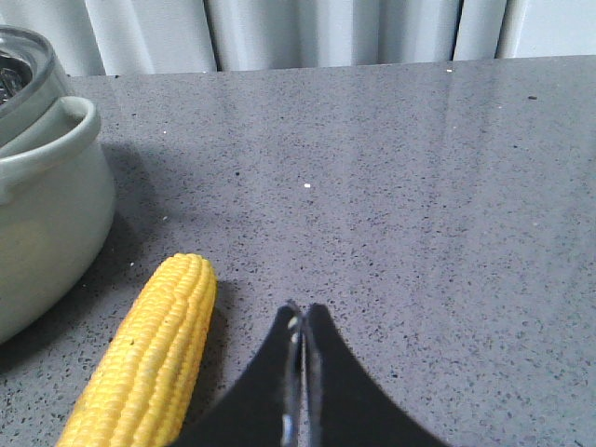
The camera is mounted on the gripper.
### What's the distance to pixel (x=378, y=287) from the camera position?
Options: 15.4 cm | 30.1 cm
30.1 cm

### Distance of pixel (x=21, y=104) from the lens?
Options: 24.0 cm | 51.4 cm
24.0 cm

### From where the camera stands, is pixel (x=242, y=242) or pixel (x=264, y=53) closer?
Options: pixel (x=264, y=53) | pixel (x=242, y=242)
pixel (x=242, y=242)

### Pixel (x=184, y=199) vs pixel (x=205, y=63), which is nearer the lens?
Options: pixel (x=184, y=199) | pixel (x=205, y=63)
pixel (x=184, y=199)

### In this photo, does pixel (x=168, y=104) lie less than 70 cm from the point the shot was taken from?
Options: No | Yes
Yes

